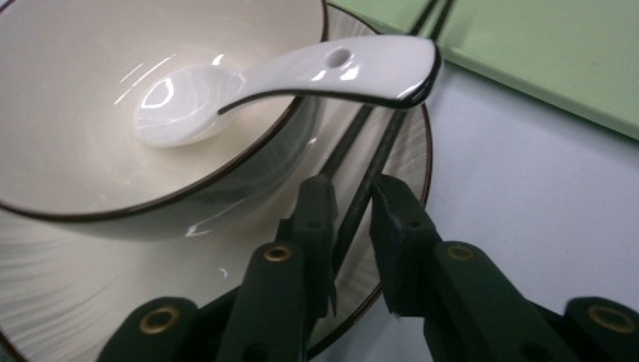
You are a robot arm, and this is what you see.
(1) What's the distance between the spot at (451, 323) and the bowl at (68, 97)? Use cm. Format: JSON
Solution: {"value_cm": 14.9}
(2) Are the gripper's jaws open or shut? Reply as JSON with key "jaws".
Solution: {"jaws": "open"}
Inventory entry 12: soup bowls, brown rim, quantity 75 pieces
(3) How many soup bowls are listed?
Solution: 75 pieces
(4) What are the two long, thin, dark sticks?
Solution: A pair of chopsticks
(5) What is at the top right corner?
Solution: It is a flat, light green object, perhaps a tray or board.
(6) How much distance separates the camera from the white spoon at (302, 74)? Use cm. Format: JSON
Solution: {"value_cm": 7.7}
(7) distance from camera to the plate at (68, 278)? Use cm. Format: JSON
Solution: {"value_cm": 13.3}
